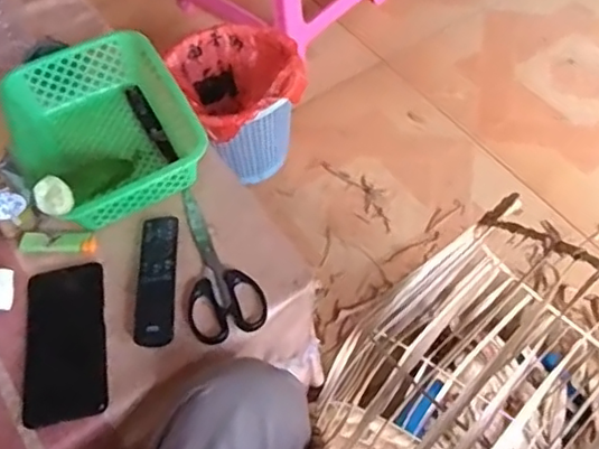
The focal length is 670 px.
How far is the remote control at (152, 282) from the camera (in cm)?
68.8
